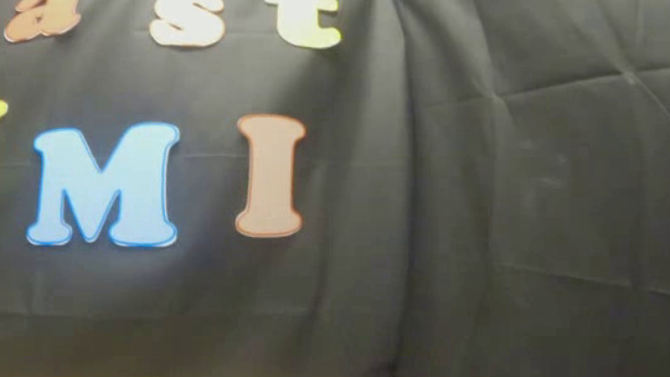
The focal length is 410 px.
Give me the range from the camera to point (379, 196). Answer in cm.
85.8 centimetres

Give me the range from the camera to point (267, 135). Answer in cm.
82.6 centimetres

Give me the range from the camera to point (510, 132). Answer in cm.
70.0 centimetres

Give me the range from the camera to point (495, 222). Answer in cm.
68.9 centimetres

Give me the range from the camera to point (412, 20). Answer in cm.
96.4 centimetres

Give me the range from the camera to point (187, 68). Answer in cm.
80.0 centimetres

